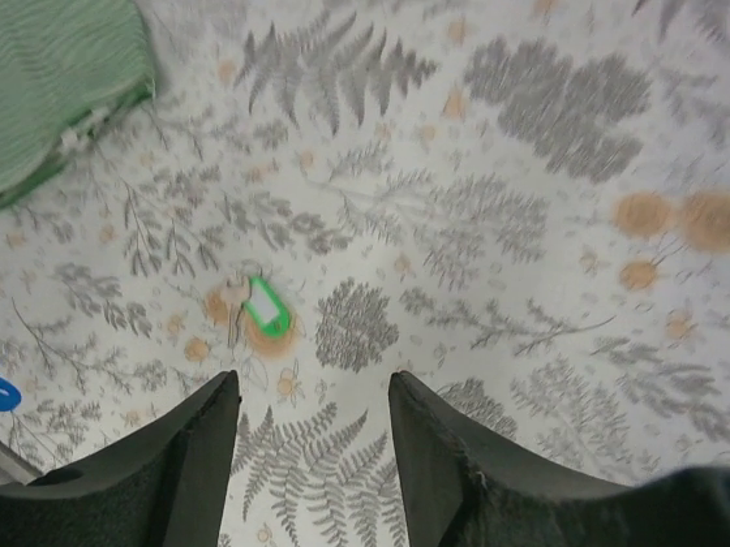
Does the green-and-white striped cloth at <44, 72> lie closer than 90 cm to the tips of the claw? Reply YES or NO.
YES

